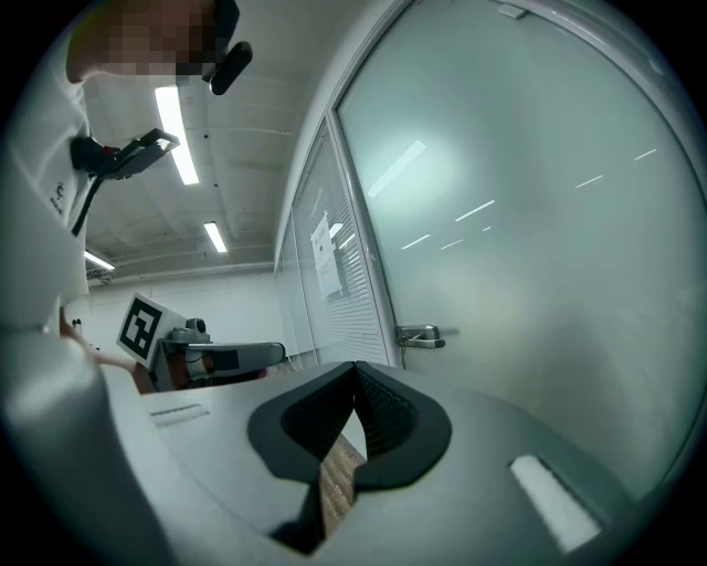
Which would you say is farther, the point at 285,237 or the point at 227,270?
the point at 227,270

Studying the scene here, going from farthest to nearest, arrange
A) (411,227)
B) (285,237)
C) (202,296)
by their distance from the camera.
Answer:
1. (202,296)
2. (285,237)
3. (411,227)

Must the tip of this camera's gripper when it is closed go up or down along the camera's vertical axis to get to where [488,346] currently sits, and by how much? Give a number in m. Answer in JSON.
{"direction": "down", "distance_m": 0.110}

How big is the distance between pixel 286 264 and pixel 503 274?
2.456 m

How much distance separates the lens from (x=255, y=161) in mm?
2151

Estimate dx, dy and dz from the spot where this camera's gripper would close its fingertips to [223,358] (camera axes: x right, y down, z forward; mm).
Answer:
(-129, 29, 30)

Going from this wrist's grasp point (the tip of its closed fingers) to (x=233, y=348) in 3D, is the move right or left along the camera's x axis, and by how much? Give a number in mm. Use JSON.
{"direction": "left", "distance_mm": 119}

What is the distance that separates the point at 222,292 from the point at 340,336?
4.638 m

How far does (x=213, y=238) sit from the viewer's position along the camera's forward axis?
2.593 meters

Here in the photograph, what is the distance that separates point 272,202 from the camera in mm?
3199

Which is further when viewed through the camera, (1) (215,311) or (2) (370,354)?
(1) (215,311)

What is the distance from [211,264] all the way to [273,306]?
6.758 feet

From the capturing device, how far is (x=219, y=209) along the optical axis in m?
2.847

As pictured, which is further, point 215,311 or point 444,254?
point 215,311

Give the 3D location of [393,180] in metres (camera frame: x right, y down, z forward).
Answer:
(0.138, -0.350, 0.533)

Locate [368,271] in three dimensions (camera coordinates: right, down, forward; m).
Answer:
(0.052, -0.032, 0.644)

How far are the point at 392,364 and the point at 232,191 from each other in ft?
12.334

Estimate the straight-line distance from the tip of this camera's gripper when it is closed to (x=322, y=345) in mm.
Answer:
1304

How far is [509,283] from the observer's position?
0.932 feet

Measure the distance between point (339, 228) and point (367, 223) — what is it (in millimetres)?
209

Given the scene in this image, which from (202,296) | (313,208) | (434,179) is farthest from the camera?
(202,296)

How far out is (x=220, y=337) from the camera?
3663mm

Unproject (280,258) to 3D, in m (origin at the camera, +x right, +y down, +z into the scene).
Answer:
(-1.419, -0.410, 2.996)

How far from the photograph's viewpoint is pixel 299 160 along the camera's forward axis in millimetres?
1374

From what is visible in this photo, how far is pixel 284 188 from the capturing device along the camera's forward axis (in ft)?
7.030

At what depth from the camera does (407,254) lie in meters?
0.534

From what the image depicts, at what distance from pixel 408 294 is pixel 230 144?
3.051 m
